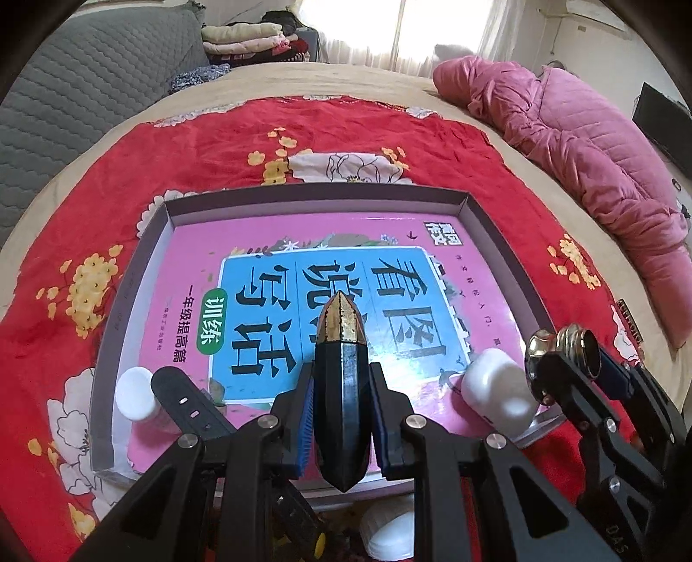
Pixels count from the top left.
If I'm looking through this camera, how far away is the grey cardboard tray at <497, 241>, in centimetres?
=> Depth: 20.4 centimetres.
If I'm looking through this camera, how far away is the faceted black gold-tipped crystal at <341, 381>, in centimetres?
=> Depth: 10.2 centimetres.
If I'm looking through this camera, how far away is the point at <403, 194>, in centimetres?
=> Depth: 23.1 centimetres.
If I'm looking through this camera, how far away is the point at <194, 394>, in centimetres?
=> Depth: 9.4 centimetres.
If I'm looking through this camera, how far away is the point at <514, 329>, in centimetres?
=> Depth: 17.8 centimetres.
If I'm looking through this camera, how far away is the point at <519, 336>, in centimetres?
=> Depth: 17.4 centimetres.
